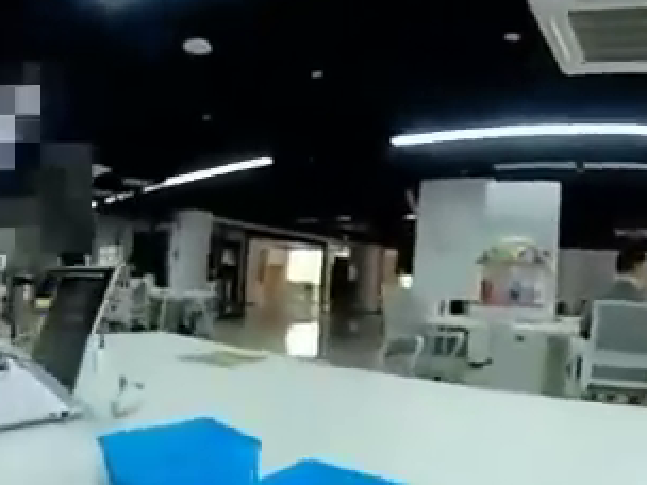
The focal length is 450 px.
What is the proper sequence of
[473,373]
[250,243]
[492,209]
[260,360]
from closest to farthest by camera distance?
[260,360] → [473,373] → [492,209] → [250,243]

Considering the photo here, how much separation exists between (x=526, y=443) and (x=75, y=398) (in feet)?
2.38

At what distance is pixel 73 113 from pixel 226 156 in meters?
1.77

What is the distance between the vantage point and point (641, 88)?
2.29 meters

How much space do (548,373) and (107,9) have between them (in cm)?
397.7

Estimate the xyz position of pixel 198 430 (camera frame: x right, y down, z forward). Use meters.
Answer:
(-0.169, 0.229, 0.526)

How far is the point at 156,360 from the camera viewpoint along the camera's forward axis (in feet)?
3.83

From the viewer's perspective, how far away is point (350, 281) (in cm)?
418.0

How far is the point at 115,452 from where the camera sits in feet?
1.41

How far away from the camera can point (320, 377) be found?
42.35 inches

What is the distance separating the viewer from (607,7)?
5.479ft

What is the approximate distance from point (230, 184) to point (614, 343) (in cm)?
391.7

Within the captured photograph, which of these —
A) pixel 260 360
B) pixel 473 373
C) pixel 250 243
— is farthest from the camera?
pixel 250 243

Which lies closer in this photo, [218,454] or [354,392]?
[218,454]

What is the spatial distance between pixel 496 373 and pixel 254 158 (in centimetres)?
315.3

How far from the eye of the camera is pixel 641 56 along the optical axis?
73.53 inches

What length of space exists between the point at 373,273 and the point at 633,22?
9.921 feet

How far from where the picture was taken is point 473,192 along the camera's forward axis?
402.1 cm

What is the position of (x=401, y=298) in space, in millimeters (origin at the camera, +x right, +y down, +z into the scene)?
(618, 450, 3543)

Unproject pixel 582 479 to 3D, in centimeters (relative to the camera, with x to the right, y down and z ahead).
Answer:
(30.9, 29.4, 43.3)

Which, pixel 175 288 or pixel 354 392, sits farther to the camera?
pixel 175 288

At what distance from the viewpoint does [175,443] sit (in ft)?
1.63

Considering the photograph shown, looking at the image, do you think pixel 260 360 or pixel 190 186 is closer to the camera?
pixel 260 360
